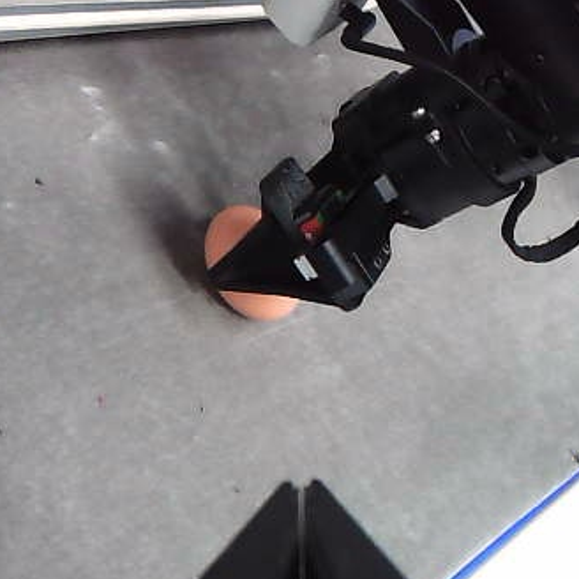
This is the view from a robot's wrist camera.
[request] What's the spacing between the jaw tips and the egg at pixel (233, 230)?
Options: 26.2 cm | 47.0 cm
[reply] 26.2 cm
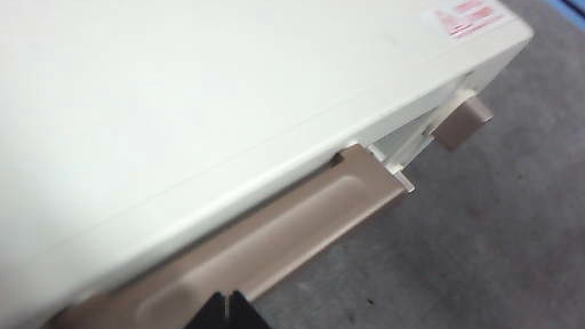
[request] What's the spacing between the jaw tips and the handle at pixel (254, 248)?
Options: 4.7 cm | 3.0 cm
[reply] 4.7 cm
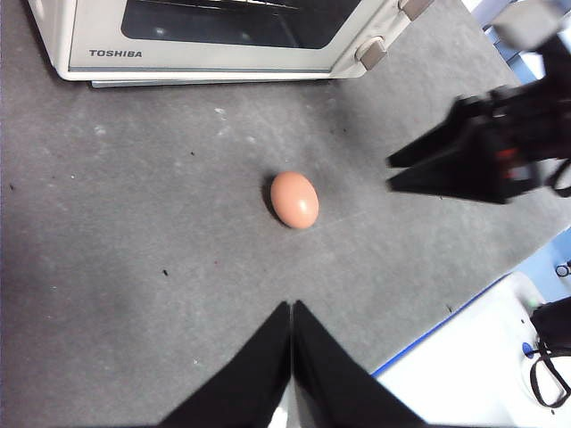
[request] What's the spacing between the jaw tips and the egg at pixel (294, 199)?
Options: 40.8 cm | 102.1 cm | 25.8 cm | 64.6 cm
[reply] 25.8 cm
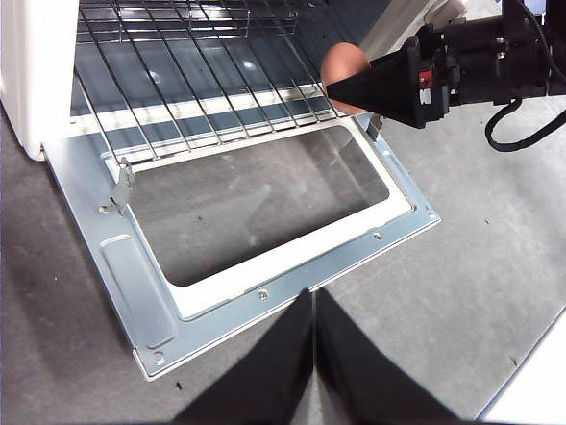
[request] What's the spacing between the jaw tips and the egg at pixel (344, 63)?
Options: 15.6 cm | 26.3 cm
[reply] 26.3 cm
